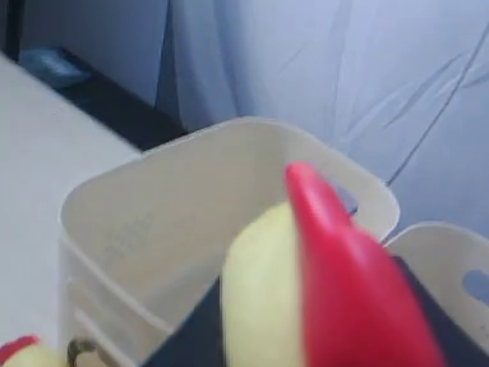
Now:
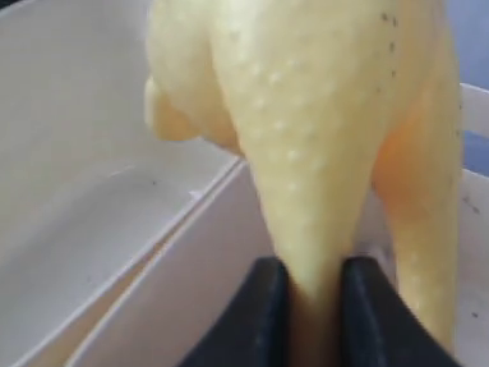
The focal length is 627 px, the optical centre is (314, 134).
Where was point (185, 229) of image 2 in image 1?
hidden
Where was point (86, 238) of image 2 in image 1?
[207, 284]
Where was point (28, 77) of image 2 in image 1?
[215, 167]
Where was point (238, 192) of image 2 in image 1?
hidden
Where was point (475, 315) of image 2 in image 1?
out of view
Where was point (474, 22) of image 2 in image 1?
out of view
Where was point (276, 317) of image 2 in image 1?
on the gripper
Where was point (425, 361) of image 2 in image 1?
on the gripper
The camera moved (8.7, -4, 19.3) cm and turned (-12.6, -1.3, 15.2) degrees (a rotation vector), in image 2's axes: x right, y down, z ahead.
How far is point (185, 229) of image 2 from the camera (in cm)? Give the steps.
In image 1: hidden, so can't triangulate
Depth by eye ≈ 23.7 cm
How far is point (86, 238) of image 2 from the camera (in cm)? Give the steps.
In image 1: (207, 284)
Lens distortion: small
Corrected for the turn = (207, 284) rotated by (12.6, 1.3, -15.2) degrees = (248, 165)
Parallax in x = 248 - 86 = 162 px
Pixels from centre = 248 - 314 = -66 px
Depth = (focal length × move right - pixels from centre × move ahead) / parallax = (627 × 8.7 - (-66) × 19.3) / 162 = (5454.9 - (-1273.8)) / 162 = 6728.7 / 162 = 41.5 cm
